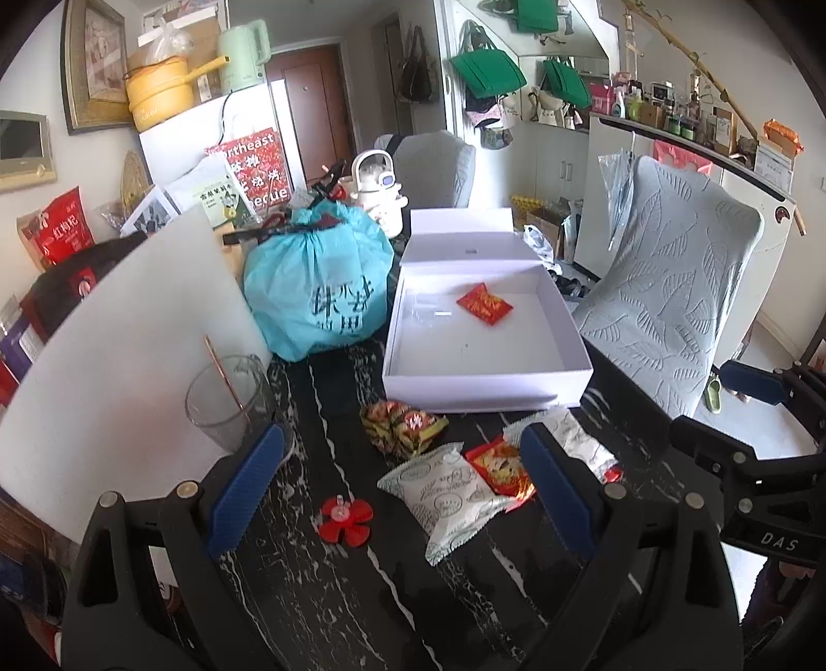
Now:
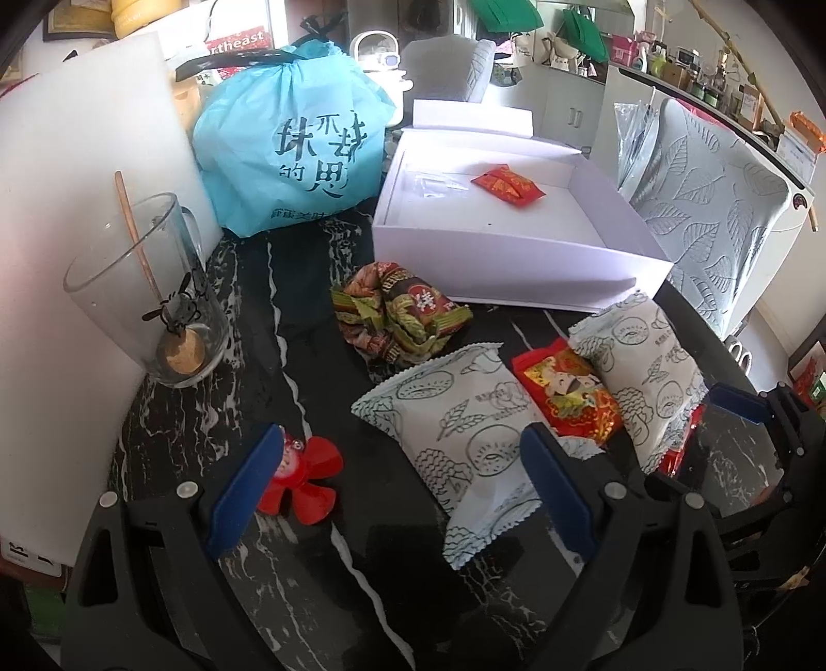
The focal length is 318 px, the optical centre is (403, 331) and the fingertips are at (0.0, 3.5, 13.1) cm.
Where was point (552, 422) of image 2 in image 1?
[492, 487]
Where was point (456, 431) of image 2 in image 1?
[428, 495]
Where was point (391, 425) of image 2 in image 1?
[399, 492]
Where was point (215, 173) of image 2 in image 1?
[265, 318]
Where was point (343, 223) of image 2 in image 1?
[362, 350]
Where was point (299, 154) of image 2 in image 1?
[328, 313]
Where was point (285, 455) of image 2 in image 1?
[342, 509]
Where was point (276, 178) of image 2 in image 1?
[313, 328]
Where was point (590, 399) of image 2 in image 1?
[515, 471]
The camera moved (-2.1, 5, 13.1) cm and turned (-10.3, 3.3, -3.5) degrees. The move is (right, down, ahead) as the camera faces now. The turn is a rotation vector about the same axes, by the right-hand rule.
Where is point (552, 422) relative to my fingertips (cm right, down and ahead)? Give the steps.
Same point in image 1: (492, 487)
Lens distortion: large, but it mostly cancels out here
Without the rotation = (492, 487) rotated by (10.3, -3.3, 3.5) degrees = (460, 424)
Shift in x = 460 − 552 = -92 px
Pixels from centre = 460 − 403 = 57 px
Depth = (focal length × move right − pixels from centre × move ahead) ÷ shift = (318 × (-2.1) − 57 × 13.1) ÷ (-92) = (-667.8 − 746.7) ÷ (-92) = -1414.5 ÷ (-92) = 15.4 cm
Right of the camera ≈ 8.1 cm
Down from the camera ≈ 5.0 cm
From the fingertips = (right, down, depth) − fingertips = (8.1, 5.0, 15.4) − (0.0, 3.5, 13.1) = (8.1, 1.5, 2.3) cm
Between the fingers? no
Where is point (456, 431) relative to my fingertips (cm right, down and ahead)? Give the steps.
Same point in image 1: (428, 495)
Lens distortion: large, but it mostly cancels out here
Without the rotation = (428, 495) rotated by (10.3, -3.3, 3.5) degrees = (401, 428)
Shift in x = 401 − 456 = -55 px
Pixels from centre = 401 − 403 = -2 px
Depth = (focal length × move right − pixels from centre × move ahead) ÷ shift = (318 × (-2.1) − (-2) × 13.1) ÷ (-55) = (-667.8 − (-26.2)) ÷ (-55) = -641.6 ÷ (-55) = 11.7 cm
Right of the camera ≈ 2.1 cm
Down from the camera ≈ 3.9 cm
From the fingertips = (right, down, depth) − fingertips = (2.1, 3.9, 11.7) − (0.0, 3.5, 13.1) = (2.1, 0.4, -1.4) cm
Between the fingers? maybe
